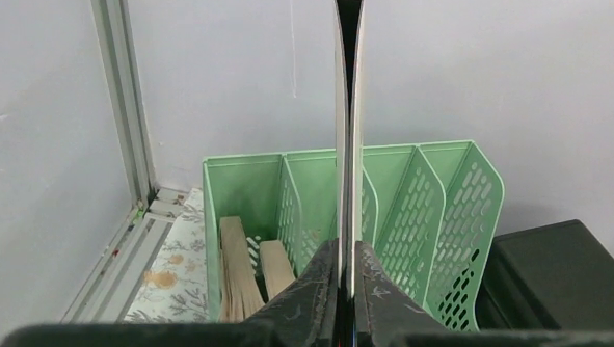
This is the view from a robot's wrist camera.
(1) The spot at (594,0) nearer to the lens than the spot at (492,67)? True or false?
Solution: True
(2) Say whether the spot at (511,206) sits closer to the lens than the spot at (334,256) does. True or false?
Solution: False
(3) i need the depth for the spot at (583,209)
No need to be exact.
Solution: Roughly 672 mm
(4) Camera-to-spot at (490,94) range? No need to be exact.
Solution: Roughly 572 mm
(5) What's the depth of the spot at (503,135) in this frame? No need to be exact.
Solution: Roughly 610 mm
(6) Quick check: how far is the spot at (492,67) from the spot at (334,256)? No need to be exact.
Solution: Roughly 507 mm
